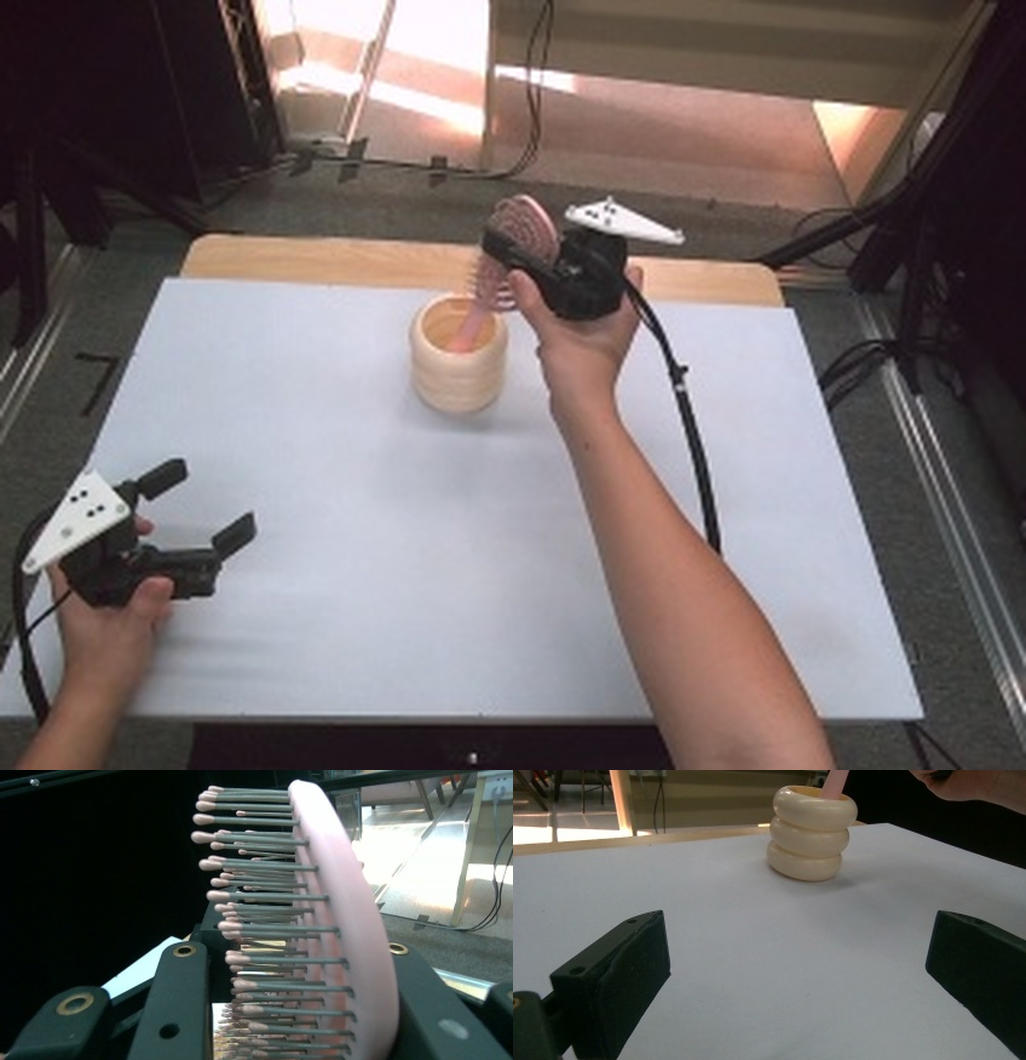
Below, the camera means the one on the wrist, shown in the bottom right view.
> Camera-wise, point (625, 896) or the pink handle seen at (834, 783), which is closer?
Point (625, 896)
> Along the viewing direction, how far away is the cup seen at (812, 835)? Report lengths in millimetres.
299 mm
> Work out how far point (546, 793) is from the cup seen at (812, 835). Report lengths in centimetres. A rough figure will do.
381 cm
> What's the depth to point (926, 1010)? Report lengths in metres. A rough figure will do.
0.19 m
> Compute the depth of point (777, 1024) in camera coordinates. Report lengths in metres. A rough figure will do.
0.16 m
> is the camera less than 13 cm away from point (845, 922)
No
